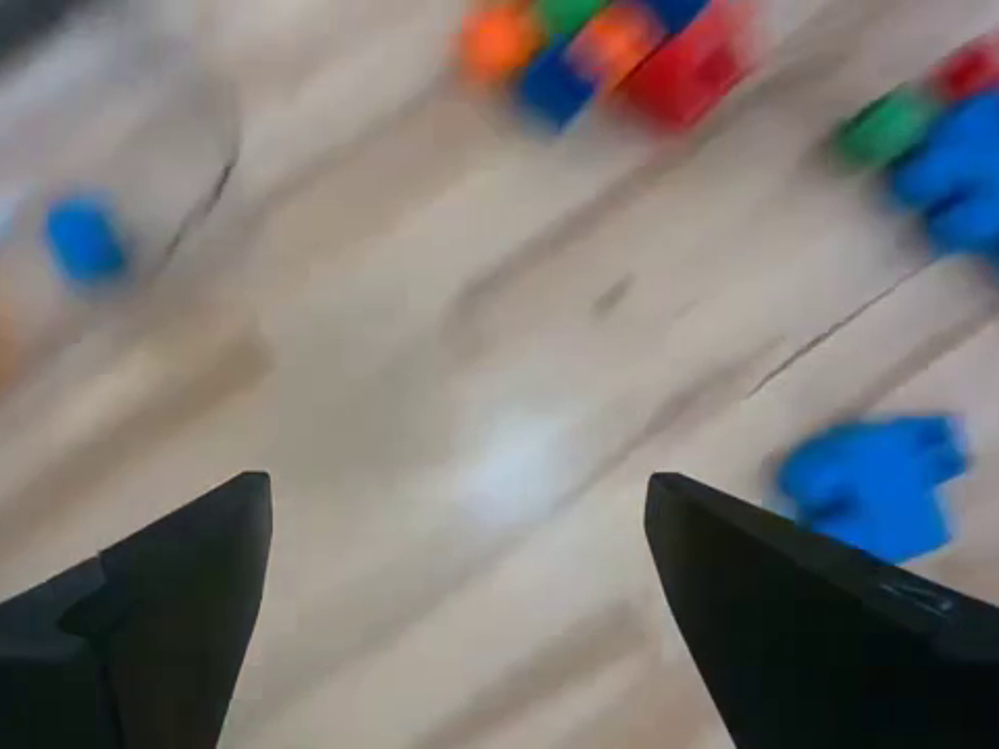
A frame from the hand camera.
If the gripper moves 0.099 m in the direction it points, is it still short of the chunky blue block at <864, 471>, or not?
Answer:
yep
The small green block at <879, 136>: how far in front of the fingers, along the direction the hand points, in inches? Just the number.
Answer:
10.0
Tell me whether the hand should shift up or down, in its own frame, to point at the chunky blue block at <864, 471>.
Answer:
down
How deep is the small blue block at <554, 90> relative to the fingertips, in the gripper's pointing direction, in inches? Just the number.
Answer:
10.4
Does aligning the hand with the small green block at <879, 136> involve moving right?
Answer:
yep
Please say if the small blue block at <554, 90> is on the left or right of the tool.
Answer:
right
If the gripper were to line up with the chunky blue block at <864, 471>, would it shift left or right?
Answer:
right
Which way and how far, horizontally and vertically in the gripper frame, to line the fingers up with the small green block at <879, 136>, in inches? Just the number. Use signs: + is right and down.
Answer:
[8.8, -2.2]
